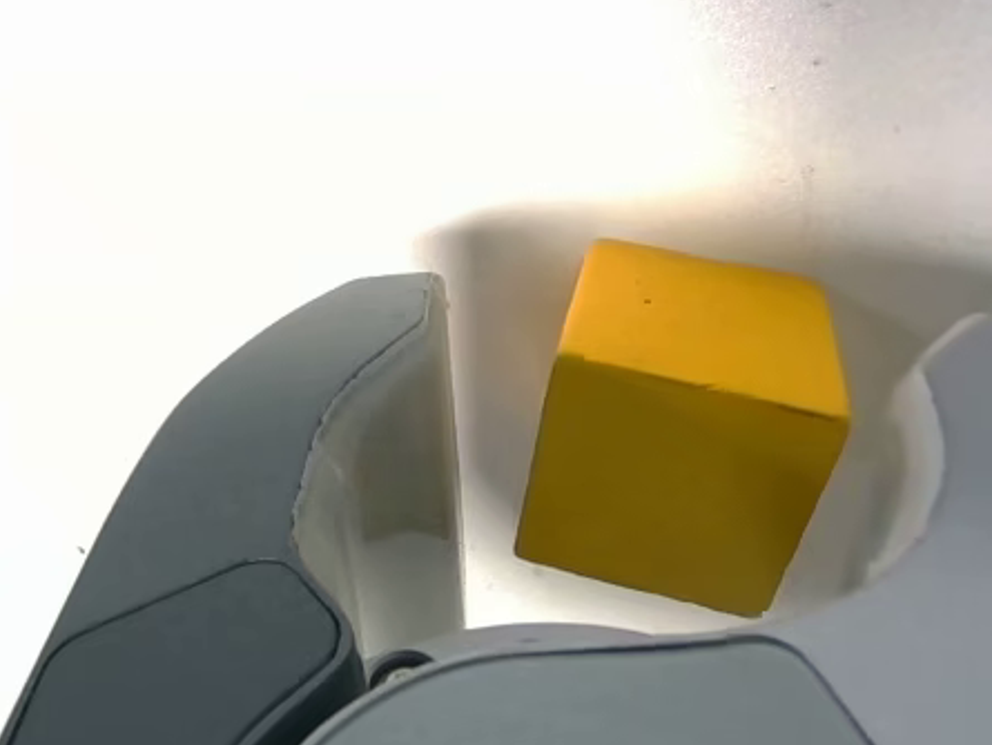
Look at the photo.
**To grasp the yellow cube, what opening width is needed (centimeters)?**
4.0 cm

